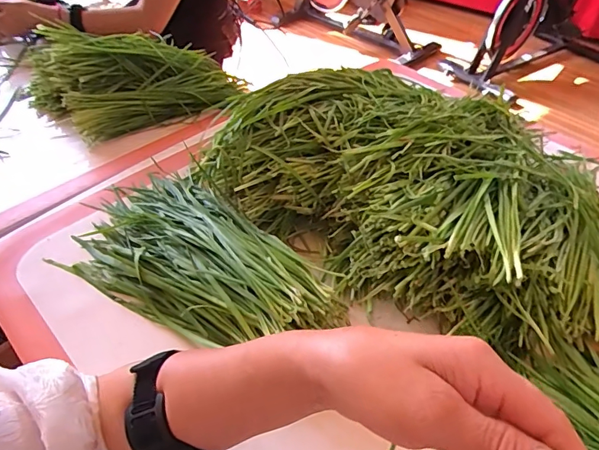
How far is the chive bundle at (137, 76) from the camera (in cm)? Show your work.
Edge pixels: (28, 63), (246, 86)
Actual size ≈ 36.4 cm
Apparent size = sqrt((246 - 28)^2 + (86 - 63)^2) = 219 px
Focal length ≈ 440 px
Depth = focal length * actual size / apparent size = 440 * 36.4 / 219 = 73.1 cm
